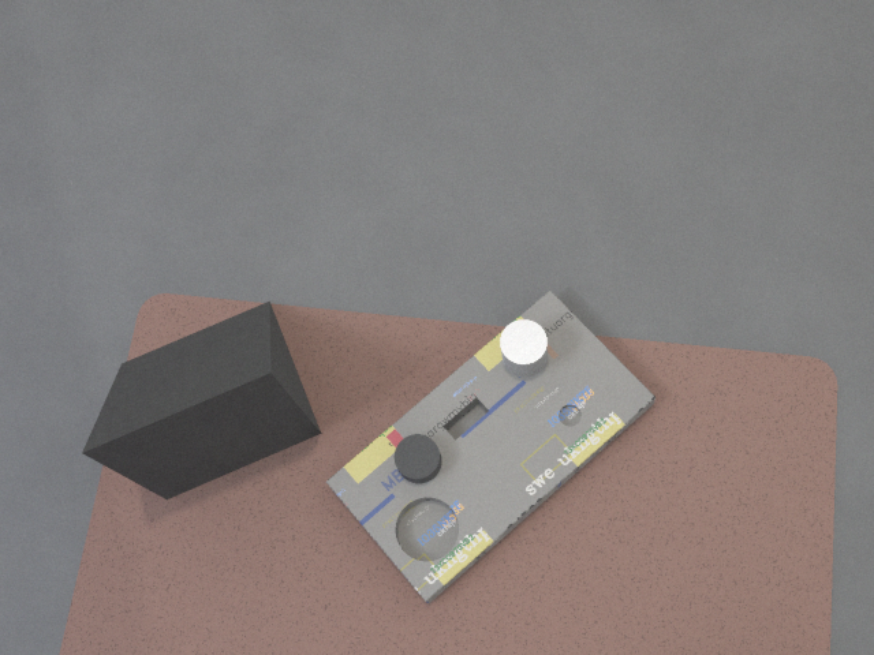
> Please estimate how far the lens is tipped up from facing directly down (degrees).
20
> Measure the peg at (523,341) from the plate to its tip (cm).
2.6
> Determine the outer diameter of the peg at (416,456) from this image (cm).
2.5
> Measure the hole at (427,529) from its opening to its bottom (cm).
1.1
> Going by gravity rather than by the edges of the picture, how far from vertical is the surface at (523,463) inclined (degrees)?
90
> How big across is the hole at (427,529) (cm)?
3.5
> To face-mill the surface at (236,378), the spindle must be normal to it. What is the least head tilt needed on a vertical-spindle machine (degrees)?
54
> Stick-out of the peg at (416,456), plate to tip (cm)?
1.3
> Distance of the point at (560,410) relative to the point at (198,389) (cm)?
20.4
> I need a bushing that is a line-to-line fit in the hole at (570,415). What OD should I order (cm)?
1.3
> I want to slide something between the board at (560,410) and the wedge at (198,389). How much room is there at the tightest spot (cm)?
2.8
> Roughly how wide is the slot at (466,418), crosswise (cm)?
1.1
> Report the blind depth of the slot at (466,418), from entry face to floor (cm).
1.3
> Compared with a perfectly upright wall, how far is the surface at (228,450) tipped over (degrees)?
0
